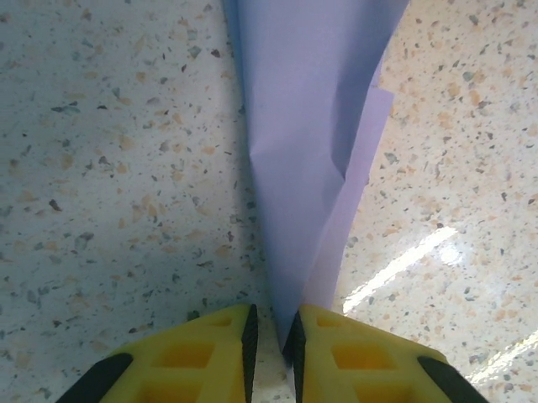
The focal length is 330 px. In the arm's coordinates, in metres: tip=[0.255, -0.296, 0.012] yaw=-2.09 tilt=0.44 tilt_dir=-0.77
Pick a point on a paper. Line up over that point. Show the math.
Paper: pixel (308, 54)
Going straight down, the gripper lands at: (273, 319)
Error right in the image ≈ 0.010 m
Error up in the image ≈ 0.075 m
Image right, in the arm's axes = (cos(yaw), sin(yaw)) = (cos(-2.09), sin(-2.09)) = (-0.496, -0.868)
Image up, in the arm's axes = (-sin(yaw), cos(yaw)) = (0.868, -0.496)
Move = error right · image right + error up · image up = 0.010 · (-0.496, -0.868) + 0.075 · (0.868, -0.496) = (0.060, -0.046) m
Goal = tip + move = (0.255, -0.296) + (0.060, -0.046) = (0.315, -0.342) m
Distance to move = √(0.060² + (-0.046)²) = 0.076 m
Lined up already (within 0.02 m)? 0.076 ≥ 0.02, so no
